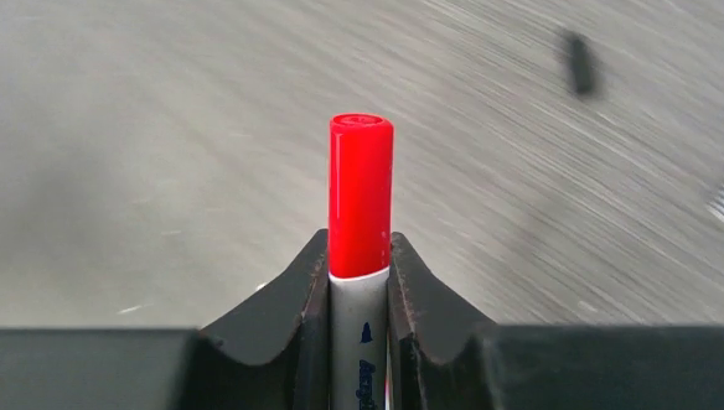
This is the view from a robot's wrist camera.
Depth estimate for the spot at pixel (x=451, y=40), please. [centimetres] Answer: 29.2
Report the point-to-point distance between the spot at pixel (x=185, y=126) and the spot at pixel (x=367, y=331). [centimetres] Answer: 28.1
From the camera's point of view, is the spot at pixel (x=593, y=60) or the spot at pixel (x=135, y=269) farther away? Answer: spot at pixel (x=135, y=269)
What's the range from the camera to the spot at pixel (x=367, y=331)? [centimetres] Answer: 11.1
